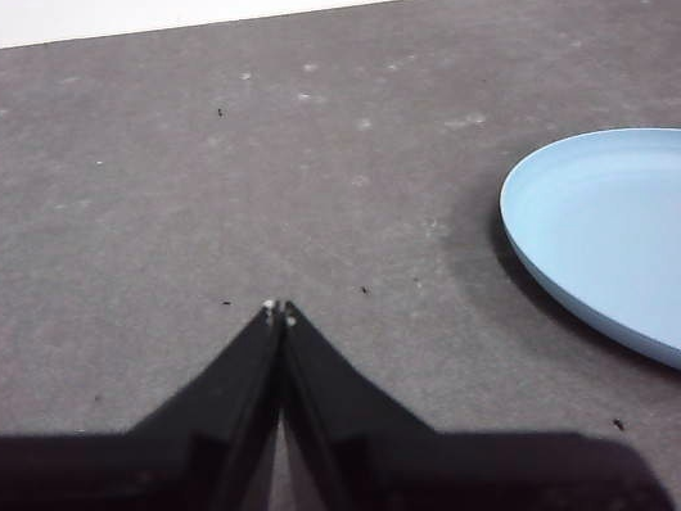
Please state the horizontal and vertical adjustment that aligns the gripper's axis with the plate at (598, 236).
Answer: 17.4 cm right and 5.8 cm down
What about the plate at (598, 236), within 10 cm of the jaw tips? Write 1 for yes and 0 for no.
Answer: 0
